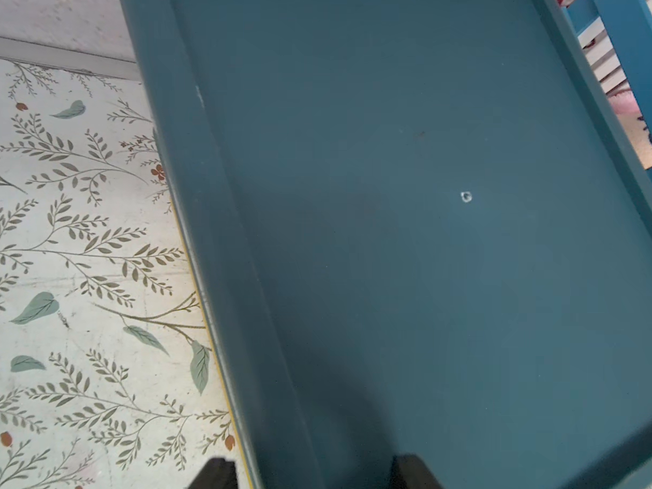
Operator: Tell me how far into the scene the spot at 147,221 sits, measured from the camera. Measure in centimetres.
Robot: 31
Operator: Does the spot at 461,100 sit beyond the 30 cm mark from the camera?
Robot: No.
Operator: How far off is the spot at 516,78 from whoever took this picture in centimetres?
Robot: 16
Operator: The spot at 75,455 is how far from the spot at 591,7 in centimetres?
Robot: 46
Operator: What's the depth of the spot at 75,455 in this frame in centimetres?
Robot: 25
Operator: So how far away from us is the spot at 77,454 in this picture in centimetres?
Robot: 25
